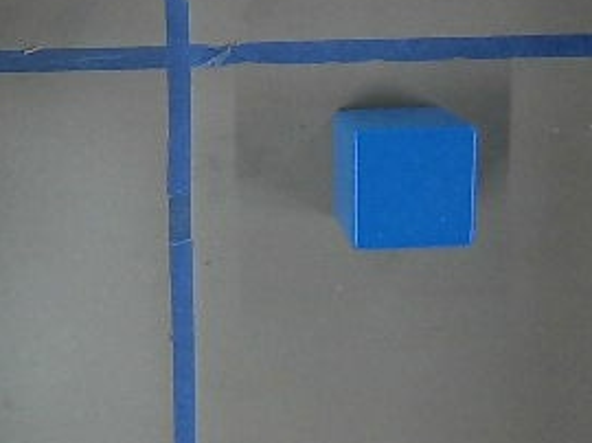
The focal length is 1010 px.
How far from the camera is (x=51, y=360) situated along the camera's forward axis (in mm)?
469

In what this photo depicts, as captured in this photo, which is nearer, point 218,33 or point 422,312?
point 218,33

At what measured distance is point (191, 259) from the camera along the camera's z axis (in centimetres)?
46.4

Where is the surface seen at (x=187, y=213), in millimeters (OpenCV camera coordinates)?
(-49, -3, 458)

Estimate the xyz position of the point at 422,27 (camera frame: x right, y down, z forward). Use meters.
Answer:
(0.055, -0.085, 0.447)

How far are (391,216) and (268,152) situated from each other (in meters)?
0.069

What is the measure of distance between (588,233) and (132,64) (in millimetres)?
220

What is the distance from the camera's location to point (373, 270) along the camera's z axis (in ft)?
1.557

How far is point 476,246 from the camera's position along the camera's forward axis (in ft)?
1.565

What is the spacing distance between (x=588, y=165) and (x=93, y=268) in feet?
0.747

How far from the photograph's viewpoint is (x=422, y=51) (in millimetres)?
450

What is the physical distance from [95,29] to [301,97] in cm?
9.6

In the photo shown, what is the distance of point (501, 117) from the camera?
462 millimetres

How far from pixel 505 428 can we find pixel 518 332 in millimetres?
48

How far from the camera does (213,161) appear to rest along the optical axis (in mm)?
452

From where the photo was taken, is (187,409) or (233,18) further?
(187,409)

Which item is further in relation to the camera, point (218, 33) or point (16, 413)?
point (16, 413)

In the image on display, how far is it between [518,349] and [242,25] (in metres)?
0.198

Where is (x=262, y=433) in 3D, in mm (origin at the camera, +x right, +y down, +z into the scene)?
(-17, 99, 490)

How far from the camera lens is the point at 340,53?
44.6cm

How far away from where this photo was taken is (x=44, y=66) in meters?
0.432
